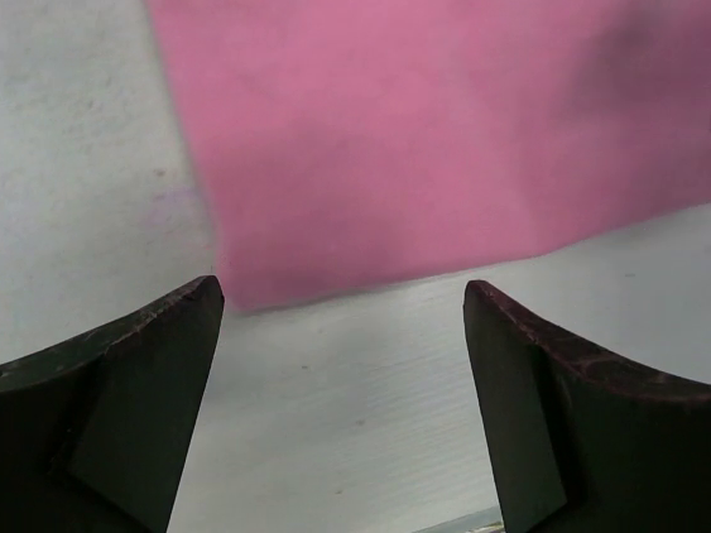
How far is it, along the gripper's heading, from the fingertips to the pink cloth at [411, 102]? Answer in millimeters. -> 89 millimeters.
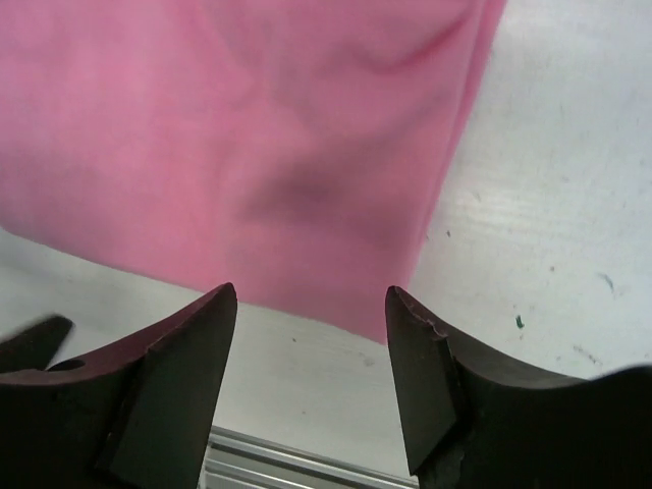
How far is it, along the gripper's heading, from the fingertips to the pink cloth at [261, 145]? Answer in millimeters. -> 81 millimeters.
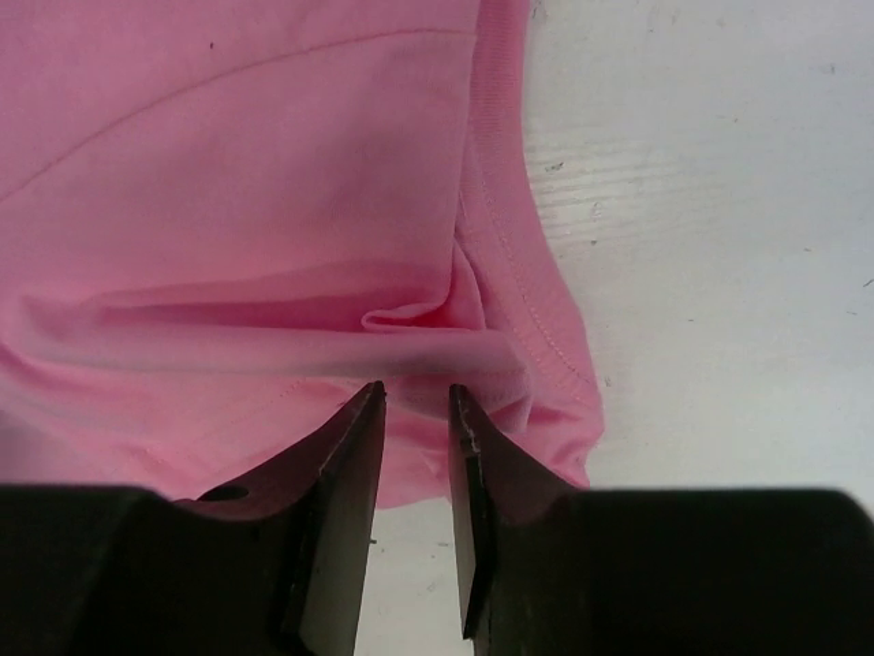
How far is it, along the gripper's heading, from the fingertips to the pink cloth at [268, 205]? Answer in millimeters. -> 47 millimeters.
